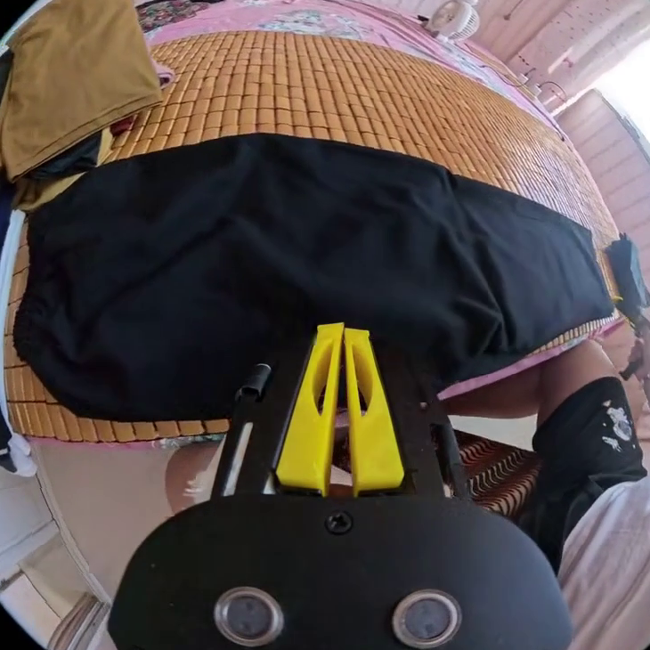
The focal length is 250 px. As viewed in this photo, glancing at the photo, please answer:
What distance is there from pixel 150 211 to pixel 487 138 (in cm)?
62.1

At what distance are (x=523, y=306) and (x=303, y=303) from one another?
0.995 feet

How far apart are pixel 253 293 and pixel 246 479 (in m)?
0.17

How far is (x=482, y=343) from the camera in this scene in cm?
24.7

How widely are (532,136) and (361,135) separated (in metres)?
0.68

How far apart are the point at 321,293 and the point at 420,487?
0.582 ft

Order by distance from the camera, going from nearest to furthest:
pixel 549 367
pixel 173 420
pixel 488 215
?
1. pixel 173 420
2. pixel 488 215
3. pixel 549 367

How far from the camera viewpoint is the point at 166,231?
0.614 ft

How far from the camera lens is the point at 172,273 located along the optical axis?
7.50 inches

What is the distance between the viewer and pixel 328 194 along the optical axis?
240 mm

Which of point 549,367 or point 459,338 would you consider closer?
point 459,338

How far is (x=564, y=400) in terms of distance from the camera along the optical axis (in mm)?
304

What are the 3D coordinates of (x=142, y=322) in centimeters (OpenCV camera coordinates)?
(-15.2, -0.2, 17.8)

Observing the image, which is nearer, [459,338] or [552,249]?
[459,338]

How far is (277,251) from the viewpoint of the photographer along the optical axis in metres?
0.21

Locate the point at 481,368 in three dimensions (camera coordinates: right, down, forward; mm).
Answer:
(183, 51, 256)

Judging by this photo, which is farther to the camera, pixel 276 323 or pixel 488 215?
pixel 488 215

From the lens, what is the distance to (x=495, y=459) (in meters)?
0.34

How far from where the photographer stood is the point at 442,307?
0.24 metres

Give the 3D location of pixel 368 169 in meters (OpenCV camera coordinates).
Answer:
(0.049, -0.187, 0.263)

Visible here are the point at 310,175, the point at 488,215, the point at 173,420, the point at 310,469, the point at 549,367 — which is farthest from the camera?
the point at 549,367

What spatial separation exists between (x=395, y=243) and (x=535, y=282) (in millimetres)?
258

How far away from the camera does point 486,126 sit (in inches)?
15.42
